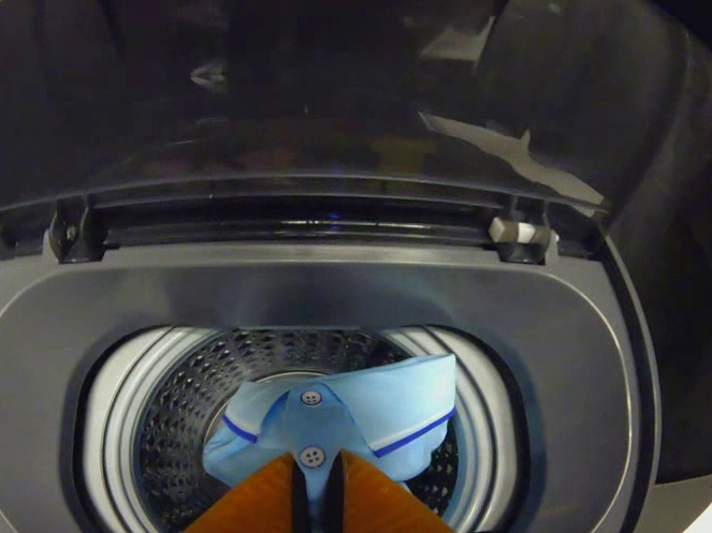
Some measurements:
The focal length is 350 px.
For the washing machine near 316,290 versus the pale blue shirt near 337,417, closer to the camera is the pale blue shirt.
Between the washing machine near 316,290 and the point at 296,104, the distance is 99 millimeters.
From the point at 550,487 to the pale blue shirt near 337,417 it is 143 millimeters.
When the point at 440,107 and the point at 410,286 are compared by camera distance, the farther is the point at 410,286.
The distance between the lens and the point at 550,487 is 143 millimeters.
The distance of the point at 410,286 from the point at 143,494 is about 222 millimeters.
